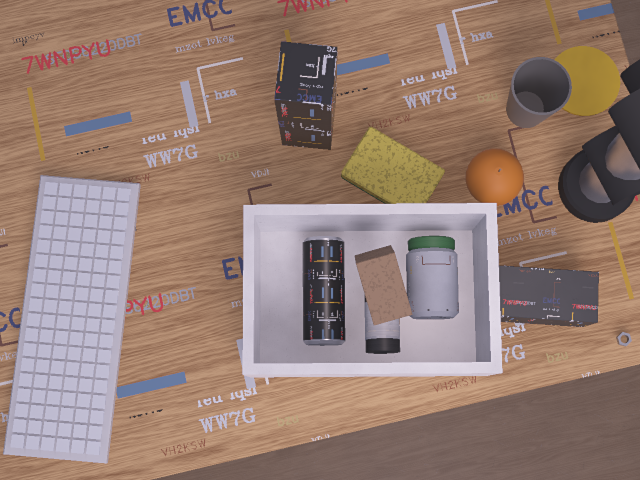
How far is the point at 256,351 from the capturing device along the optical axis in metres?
1.220

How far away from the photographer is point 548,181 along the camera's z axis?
1.324 metres

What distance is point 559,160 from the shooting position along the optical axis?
52.30 inches

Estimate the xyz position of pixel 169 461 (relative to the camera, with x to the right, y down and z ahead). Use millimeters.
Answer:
(-189, 278, 1270)

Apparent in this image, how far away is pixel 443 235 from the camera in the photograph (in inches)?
51.59

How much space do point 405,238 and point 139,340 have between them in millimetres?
367

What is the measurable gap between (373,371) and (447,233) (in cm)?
23.9

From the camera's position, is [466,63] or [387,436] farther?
[387,436]

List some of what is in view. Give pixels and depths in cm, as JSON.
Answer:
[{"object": "jar", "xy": [432, 277], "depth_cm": 123.7}, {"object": "coaster", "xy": [589, 80], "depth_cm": 134.2}]

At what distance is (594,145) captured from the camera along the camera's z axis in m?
1.165

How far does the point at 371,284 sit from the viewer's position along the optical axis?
1.155 meters

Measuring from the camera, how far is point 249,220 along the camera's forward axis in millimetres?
1196

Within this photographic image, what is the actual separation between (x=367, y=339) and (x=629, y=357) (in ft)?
1.116

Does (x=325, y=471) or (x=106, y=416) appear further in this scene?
(x=325, y=471)

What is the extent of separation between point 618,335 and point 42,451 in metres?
0.740

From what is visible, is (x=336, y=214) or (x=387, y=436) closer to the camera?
(x=336, y=214)

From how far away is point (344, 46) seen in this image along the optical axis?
1.356 metres

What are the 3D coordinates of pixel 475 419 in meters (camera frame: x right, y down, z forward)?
(0.339, 0.391, 2.201)
